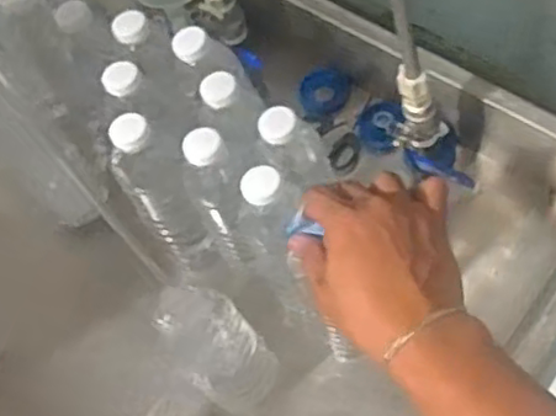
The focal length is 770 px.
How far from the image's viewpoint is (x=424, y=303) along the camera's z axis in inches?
17.67

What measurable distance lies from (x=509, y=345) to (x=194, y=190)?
322mm

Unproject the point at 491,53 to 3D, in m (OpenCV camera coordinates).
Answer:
(0.235, -0.170, 0.815)

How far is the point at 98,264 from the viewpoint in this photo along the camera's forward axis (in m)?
0.864

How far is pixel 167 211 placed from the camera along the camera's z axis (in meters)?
0.739

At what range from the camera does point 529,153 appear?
751 mm

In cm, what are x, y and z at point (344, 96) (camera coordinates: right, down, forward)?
(7.9, -13.1, 88.7)

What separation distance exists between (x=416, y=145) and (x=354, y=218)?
267 millimetres

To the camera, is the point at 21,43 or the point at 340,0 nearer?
the point at 21,43

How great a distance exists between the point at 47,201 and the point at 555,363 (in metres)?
0.573

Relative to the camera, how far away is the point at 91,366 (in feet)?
2.617

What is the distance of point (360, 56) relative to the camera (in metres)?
0.849

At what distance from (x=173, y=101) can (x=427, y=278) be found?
0.342 metres

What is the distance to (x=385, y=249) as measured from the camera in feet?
1.505

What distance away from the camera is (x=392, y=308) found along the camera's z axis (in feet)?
1.489

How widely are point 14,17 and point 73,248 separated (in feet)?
0.834

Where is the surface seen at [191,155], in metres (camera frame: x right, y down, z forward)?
(-0.068, -0.044, 0.638)

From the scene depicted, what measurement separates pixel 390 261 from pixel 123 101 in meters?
0.337

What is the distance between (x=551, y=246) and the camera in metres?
0.758
